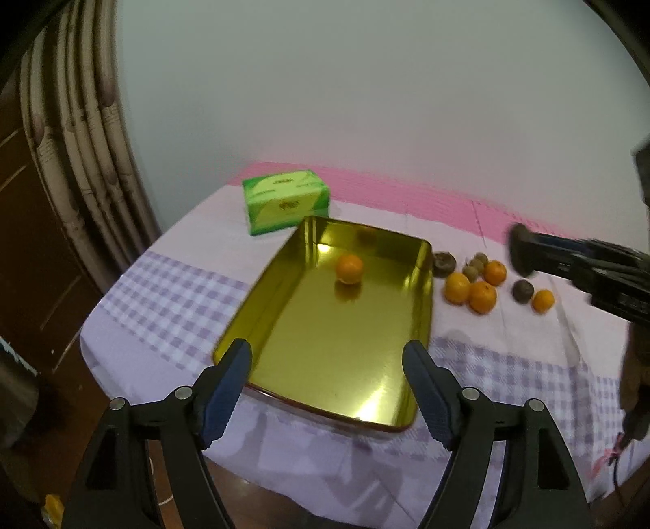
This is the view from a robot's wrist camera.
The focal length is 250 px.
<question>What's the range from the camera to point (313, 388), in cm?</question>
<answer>22.1 centimetres</answer>
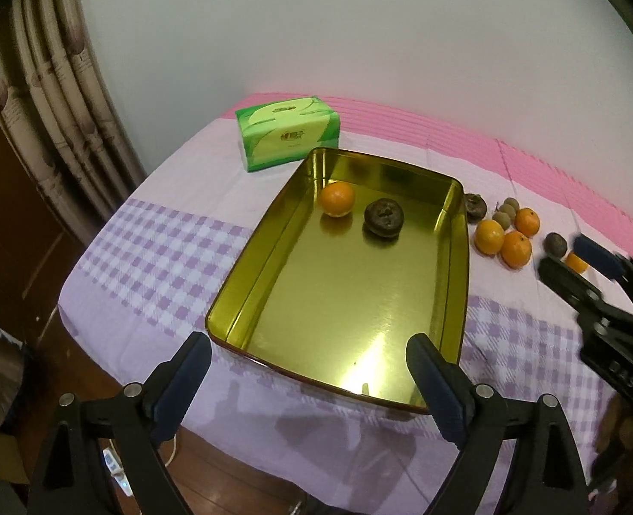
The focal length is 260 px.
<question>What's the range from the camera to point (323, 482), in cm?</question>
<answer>14.2 centimetres</answer>
